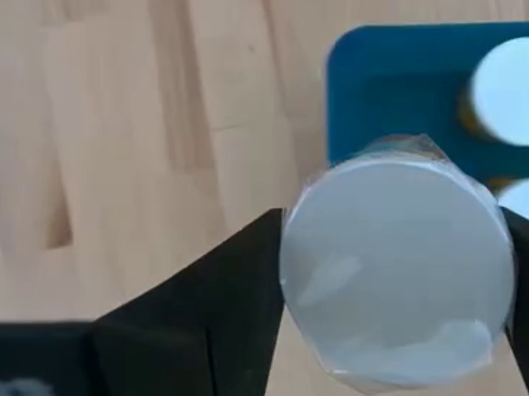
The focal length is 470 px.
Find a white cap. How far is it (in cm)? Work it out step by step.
Location: (528, 90)
Endpoints: (527, 38), (527, 144)
Size in the image = 144 − 38 = 106 px
Real size ≈ 4.4 cm
Depth = focal length × real size / size in the image = 470 × 4.4 / 106 = 19.5 cm
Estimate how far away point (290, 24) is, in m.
0.268
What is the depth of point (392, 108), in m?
0.263
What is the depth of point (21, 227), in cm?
28.1
